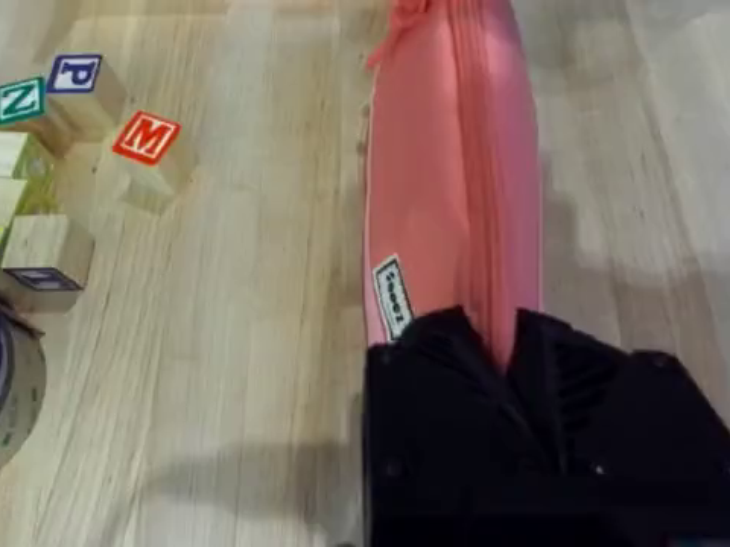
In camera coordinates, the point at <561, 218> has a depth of 29.9 centimetres.
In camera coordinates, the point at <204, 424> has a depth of 26.3 centimetres.
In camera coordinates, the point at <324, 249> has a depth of 29.8 centimetres.
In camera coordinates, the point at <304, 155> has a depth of 32.4 centimetres.
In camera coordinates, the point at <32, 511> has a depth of 25.0 centimetres.
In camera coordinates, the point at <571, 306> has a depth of 27.9 centimetres.
